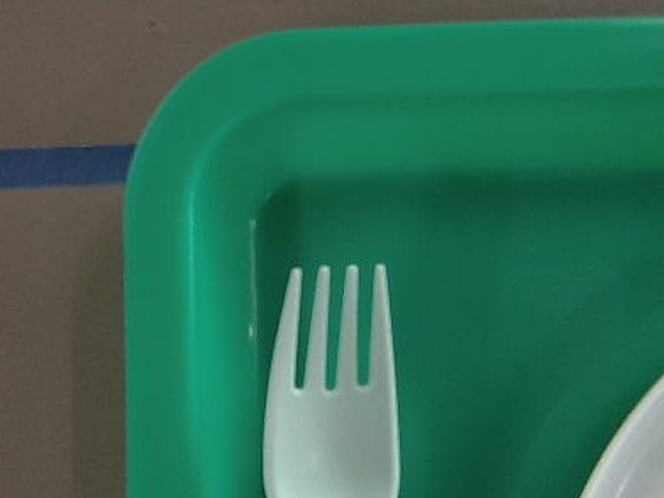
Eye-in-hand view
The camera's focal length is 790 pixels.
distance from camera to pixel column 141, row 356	15.2 cm
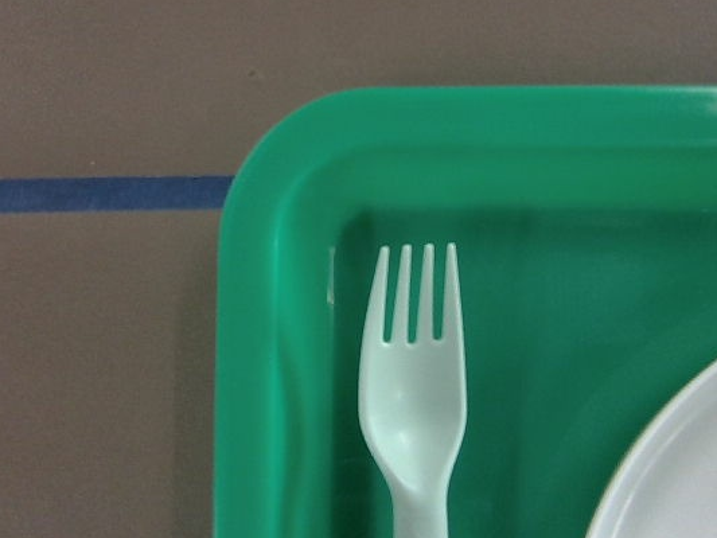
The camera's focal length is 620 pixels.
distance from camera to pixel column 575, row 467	16.9 cm
